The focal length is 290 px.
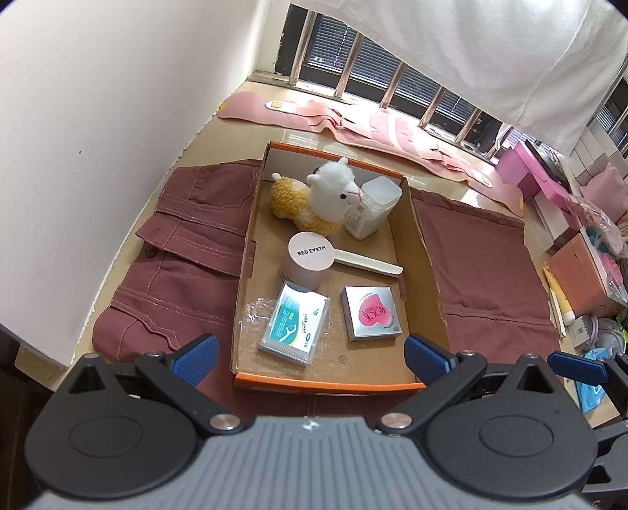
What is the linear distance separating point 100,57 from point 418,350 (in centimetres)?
32.7

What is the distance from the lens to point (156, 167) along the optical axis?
37.8 cm

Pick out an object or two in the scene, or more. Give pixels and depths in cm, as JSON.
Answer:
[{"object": "fluffy toy alpaca", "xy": [314, 196], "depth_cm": 34.3}, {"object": "flat nail file", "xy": [369, 264], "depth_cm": 39.5}, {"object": "table", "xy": [298, 137], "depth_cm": 56.5}, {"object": "pink heart", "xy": [371, 314], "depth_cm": 34.6}, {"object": "cardboard box", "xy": [426, 271], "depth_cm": 35.6}, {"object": "round pink jar", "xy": [308, 259], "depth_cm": 32.4}]

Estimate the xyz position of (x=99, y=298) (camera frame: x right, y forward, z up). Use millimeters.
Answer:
(-258, 288, -41)

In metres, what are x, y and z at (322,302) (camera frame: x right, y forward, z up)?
(0.012, 0.327, -0.042)

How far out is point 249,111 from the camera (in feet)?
1.886

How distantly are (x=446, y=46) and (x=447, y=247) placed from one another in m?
0.497

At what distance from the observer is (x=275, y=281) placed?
1.164ft

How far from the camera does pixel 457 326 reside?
0.393m

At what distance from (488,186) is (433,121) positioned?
0.297 meters

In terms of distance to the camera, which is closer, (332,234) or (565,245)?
(332,234)

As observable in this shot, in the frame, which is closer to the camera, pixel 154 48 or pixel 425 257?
pixel 154 48

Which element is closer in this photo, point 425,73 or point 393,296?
point 393,296

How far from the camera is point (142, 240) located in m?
0.346

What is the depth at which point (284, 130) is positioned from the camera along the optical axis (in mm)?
569

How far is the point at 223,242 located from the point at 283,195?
0.100 metres

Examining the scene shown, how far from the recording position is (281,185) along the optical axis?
380mm

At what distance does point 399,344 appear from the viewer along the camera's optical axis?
353mm
